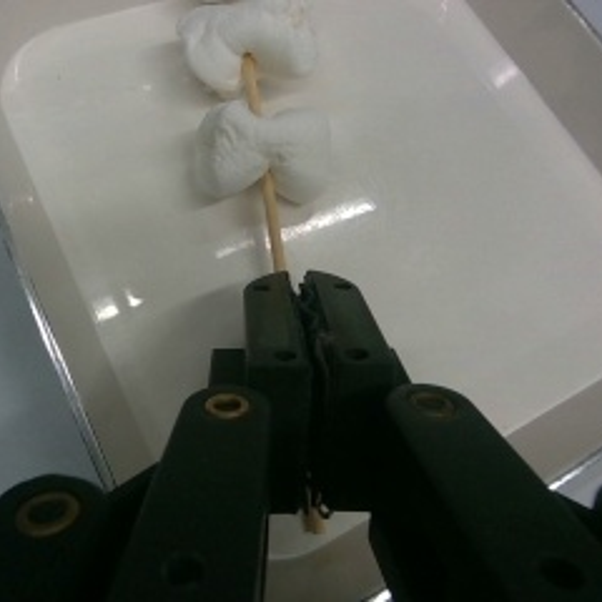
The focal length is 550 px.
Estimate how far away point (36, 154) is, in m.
0.12
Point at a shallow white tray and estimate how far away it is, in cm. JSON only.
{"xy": [528, 219], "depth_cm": 13.5}
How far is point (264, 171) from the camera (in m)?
0.12
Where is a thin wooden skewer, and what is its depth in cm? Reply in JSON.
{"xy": [247, 58], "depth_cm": 13.4}
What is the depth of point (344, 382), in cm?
7.1
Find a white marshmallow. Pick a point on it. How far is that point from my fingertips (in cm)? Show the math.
Where the fingertips would meet: at (292, 337), depth ≈ 11.4 cm
White marshmallow: at (252, 144), depth ≈ 11.4 cm
Forward = object depth - fingertip depth = 11.4 - 11.4 = 0.0 cm
Right of the fingertips ≈ -0.8 cm
Down from the fingertips ≈ -4.0 cm
Straight-line distance = sqrt(forward^2 + right^2 + down^2) = sqrt(0.0^2 + (-0.8)^2 + (-4.0)^2) = 4.1 cm
